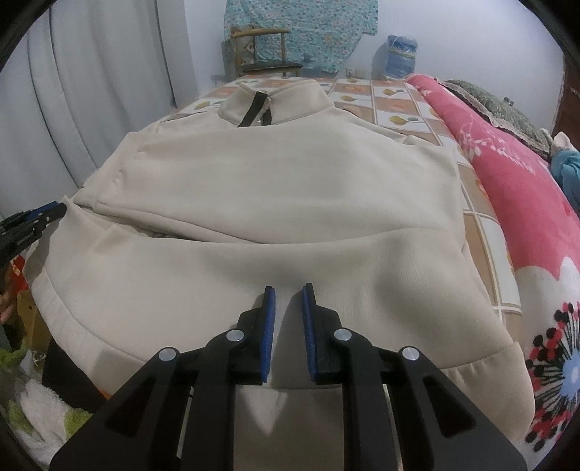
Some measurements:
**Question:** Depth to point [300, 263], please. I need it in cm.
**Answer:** about 12.4cm

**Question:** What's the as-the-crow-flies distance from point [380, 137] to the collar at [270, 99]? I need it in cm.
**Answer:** about 16.0cm

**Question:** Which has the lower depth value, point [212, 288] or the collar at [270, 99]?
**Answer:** point [212, 288]

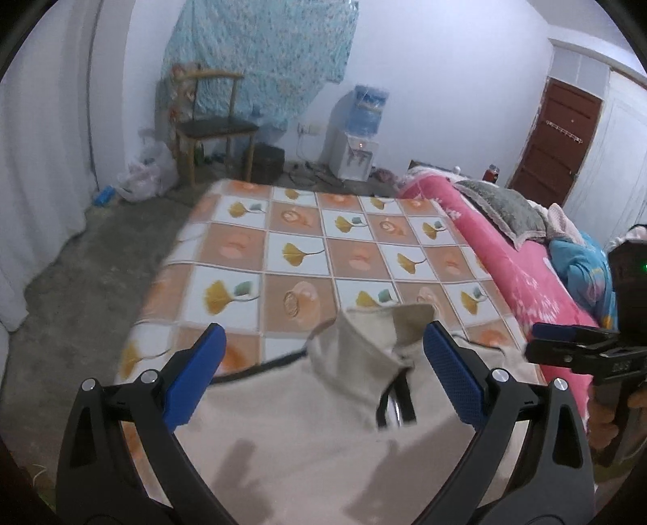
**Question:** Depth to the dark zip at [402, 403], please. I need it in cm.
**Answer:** about 22.0cm

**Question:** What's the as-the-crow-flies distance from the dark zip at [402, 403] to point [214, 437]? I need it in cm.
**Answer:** about 18.8cm

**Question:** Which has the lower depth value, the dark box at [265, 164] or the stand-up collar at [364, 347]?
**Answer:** the stand-up collar

